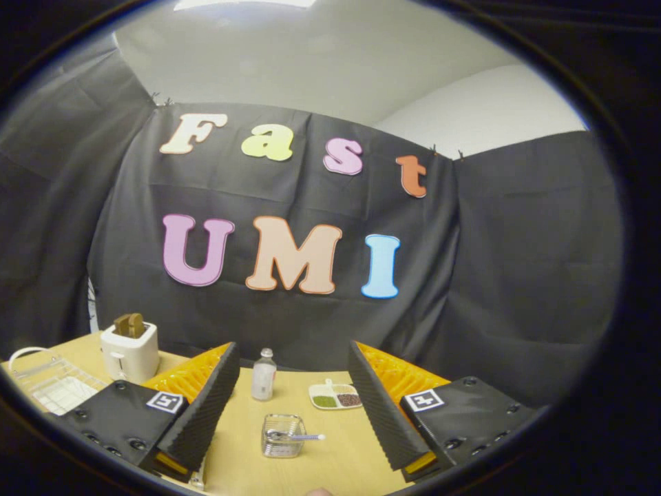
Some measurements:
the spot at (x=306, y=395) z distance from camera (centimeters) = 54.1
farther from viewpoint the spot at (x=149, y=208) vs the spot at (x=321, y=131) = spot at (x=321, y=131)
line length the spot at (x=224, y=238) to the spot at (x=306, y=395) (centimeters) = 72.2
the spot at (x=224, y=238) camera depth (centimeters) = 82.6
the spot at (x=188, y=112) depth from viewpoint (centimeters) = 87.9
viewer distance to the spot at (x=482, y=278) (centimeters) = 90.4
